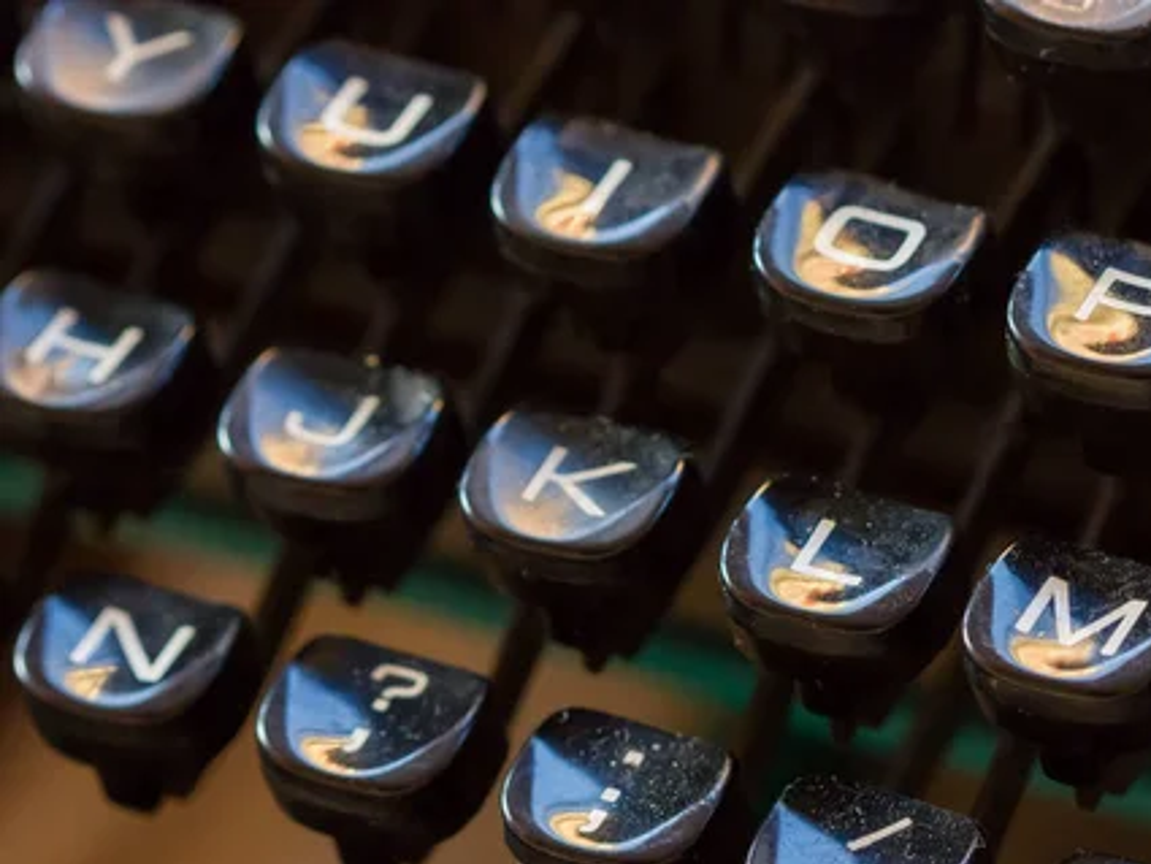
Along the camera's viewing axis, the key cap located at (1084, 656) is 0.256 metres out.
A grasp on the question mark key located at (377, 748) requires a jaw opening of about 0.016 metres.
